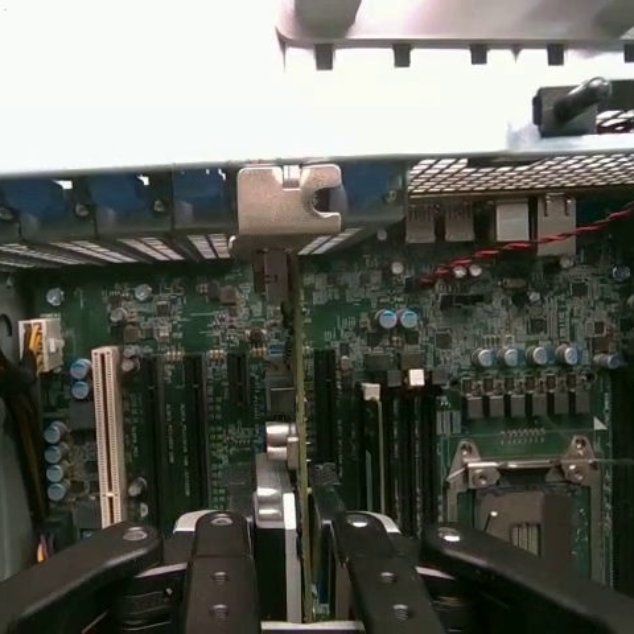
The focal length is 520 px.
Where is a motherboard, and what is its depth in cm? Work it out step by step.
Position in the image: (456, 390)
Edge pixels: (65, 347), (610, 396)
Apparent size = √((610 - 65)² + (396 - 347)²) = 547 px
Actual size ≈ 26.3 cm
Distance from the camera = focal length · actual size / apparent size = 520 · 26.3 / 547 = 25.0 cm
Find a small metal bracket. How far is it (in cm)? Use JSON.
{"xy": [278, 214], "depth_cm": 11.6}
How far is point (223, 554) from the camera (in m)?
0.10
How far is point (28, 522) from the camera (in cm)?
24.3
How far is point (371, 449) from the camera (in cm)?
23.1
